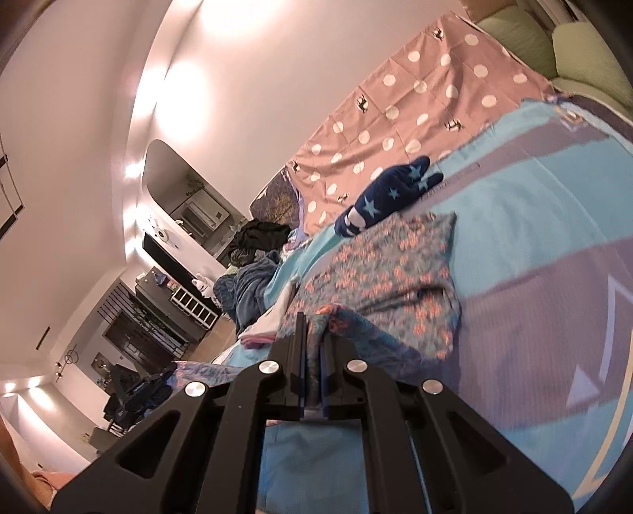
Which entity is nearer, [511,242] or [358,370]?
[358,370]

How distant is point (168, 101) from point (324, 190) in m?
1.79

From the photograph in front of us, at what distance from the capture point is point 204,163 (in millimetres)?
1958

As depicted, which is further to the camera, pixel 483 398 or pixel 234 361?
pixel 234 361

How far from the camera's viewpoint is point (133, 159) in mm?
2151

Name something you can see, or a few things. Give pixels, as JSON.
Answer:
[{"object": "bed cover", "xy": [534, 245]}]

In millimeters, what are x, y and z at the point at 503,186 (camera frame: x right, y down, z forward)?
(316, -118, 301)

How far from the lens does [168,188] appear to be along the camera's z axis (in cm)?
350.0

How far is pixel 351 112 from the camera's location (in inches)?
44.72

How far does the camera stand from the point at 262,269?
49.16 inches

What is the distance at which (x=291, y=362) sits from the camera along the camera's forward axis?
0.274ft

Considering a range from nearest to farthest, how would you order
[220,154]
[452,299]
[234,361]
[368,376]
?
1. [368,376]
2. [452,299]
3. [234,361]
4. [220,154]

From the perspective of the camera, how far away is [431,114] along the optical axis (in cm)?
80.4

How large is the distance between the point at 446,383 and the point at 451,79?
1.12 m

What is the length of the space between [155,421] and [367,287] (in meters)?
0.41

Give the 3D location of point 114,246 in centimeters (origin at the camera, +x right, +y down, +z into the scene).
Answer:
(-356.3, -20.7, 329.6)

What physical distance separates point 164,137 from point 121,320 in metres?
4.40

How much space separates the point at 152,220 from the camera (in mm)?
3107
